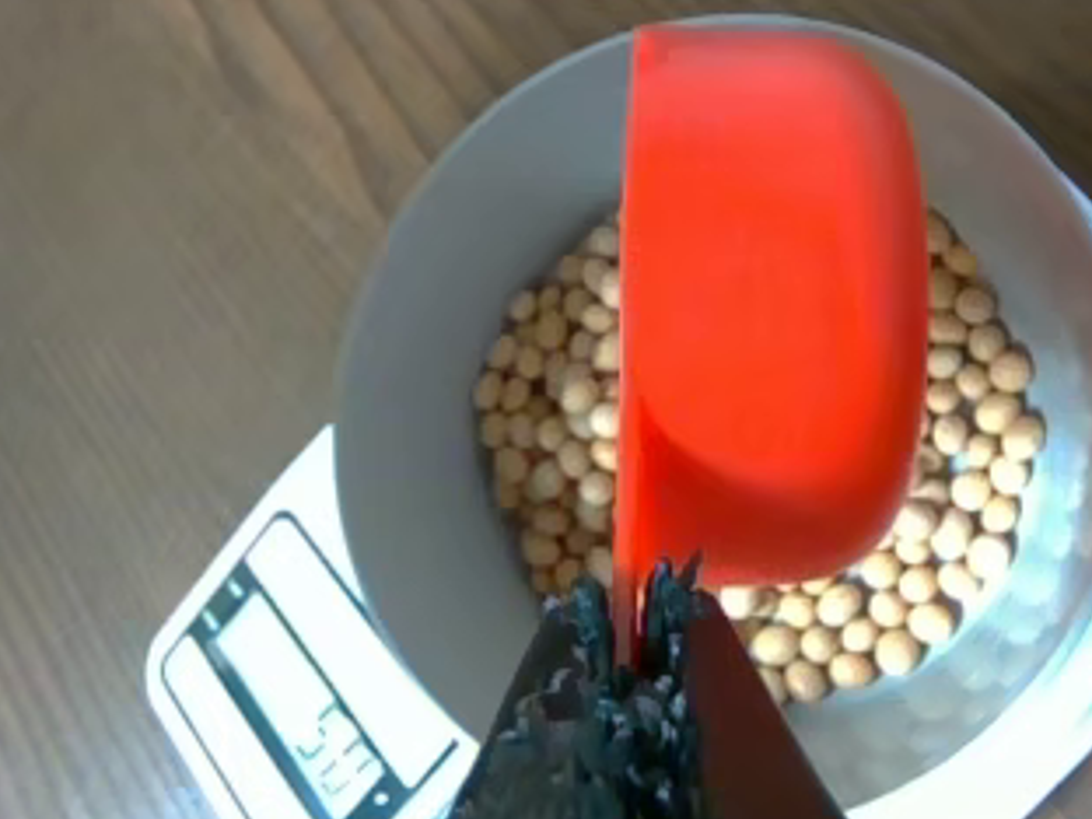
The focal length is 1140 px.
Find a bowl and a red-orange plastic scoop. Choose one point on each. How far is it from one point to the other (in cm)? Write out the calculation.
Bowl: pixel (523, 180), depth ≈ 20.0 cm
Red-orange plastic scoop: pixel (771, 197), depth ≈ 11.1 cm
Offset across the image ≈ 3.2 cm
Depth offset = 20.0 - 11.1 = 8.9 cm
Distance = √(offset across the image² + depth offset²) = √(3.2² + 8.9²) = 9.5 cm
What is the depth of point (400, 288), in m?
0.193
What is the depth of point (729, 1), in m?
0.273
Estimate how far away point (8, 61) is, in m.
0.361
